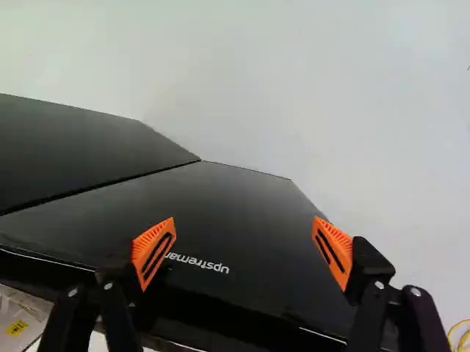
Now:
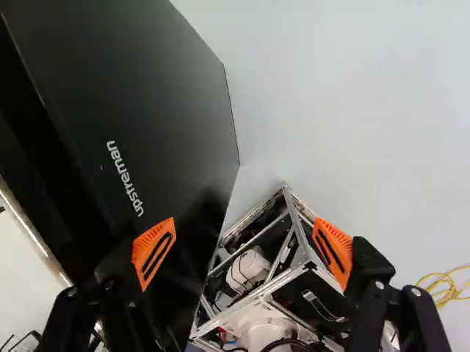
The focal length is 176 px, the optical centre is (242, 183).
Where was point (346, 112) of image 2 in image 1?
[319, 184]
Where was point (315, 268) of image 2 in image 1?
out of view
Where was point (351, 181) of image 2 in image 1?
hidden
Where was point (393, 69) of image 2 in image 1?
[350, 144]
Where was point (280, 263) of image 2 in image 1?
out of view
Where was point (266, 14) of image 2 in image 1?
[235, 124]
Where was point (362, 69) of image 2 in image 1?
[323, 149]
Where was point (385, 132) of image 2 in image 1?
[361, 195]
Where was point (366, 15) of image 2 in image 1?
[315, 111]
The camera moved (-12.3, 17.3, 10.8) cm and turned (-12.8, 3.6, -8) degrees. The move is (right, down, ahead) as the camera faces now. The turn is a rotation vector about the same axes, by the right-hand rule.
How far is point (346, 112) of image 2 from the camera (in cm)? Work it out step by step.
Same point in image 1: (319, 184)
Lens distortion: small
Corrected for the turn = (319, 184) rotated by (12.8, -3.6, 8) degrees = (309, 155)
Parallax in y = 155 − 112 = 43 px
Pixels from centre = 155 − 183 = -28 px
Depth = (focal length × move down − pixels from centre × move ahead) / parallax = (176 × 17.3 − (-28) × 10.8) / 43 = (3044.8 − (-302.4)) / 43 = 3347.2 / 43 = 77.8 cm
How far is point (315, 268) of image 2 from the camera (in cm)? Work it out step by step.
Same point in image 1: out of view, so can't triangulate
Depth ≈ 43.1 cm
